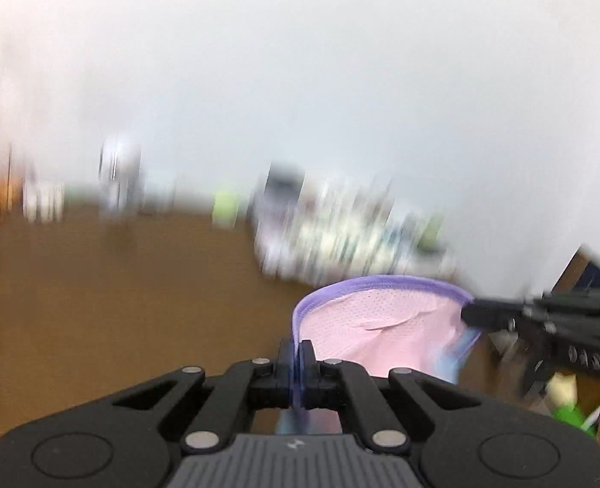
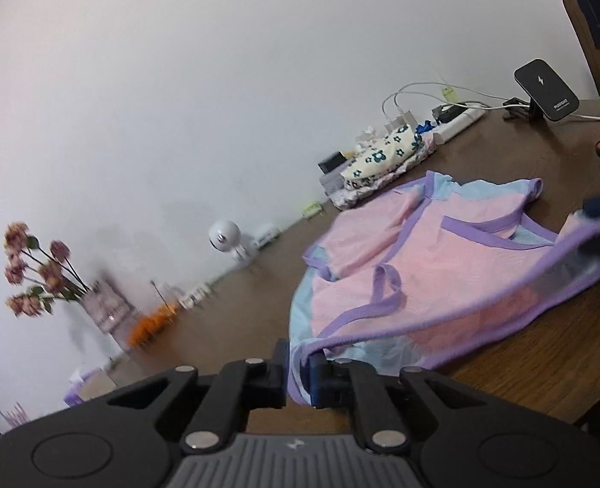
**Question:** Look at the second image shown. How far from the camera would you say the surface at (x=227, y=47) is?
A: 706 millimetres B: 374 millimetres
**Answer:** A

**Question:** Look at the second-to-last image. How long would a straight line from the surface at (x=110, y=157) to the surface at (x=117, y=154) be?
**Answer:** 14 millimetres

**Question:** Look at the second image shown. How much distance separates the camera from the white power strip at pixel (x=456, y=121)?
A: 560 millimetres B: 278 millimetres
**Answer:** A

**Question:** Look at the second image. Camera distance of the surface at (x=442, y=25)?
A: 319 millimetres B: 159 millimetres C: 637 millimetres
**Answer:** C

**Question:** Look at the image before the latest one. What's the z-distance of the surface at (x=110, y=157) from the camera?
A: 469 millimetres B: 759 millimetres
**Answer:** A

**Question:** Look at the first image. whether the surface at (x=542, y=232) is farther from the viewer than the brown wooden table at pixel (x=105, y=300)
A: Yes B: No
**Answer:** A

